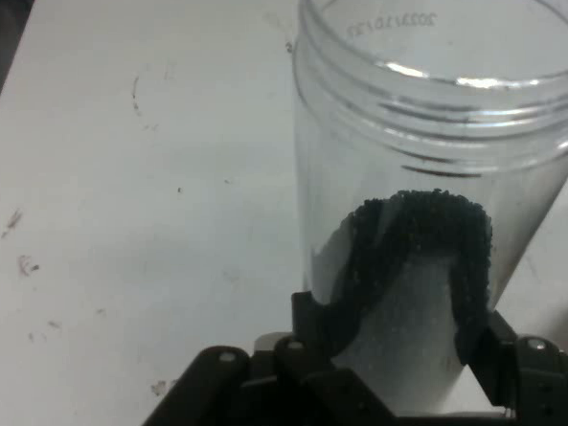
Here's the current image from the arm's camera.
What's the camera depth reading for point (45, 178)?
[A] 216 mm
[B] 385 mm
B

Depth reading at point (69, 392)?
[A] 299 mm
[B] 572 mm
A

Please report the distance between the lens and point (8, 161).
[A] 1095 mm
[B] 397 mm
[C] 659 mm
B

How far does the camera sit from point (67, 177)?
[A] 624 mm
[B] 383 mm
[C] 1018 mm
B

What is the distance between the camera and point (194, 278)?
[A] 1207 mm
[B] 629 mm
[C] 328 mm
C

